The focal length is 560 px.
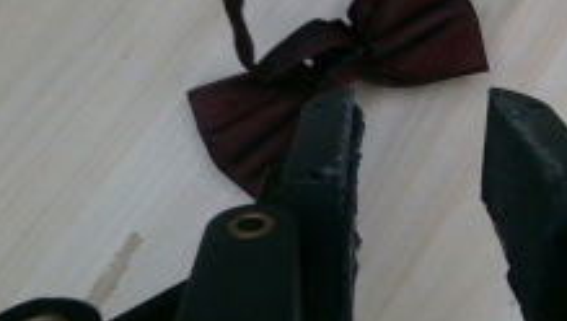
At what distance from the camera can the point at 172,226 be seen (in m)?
0.24

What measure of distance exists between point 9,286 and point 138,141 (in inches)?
3.08

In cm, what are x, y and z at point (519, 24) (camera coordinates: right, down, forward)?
(9.9, -5.7, 22.0)

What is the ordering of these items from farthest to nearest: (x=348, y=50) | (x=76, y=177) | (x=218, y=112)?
(x=76, y=177) → (x=218, y=112) → (x=348, y=50)

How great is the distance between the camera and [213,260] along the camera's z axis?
6.8 centimetres

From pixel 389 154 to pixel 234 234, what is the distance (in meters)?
0.16

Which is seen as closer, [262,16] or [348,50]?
[348,50]

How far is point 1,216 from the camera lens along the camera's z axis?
0.26 m

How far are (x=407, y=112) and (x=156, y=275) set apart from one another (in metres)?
0.12

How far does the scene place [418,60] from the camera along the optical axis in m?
0.22

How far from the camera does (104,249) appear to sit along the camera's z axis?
0.820 feet

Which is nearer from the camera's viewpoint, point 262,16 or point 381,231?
point 381,231

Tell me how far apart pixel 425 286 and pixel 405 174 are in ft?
0.14

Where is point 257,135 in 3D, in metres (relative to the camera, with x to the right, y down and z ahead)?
(-0.010, -0.010, 0.232)

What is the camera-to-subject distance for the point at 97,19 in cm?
26.5

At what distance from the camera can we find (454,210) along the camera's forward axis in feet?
0.72

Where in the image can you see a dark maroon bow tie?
(343,66)

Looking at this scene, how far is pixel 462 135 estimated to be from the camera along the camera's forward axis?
0.725 feet
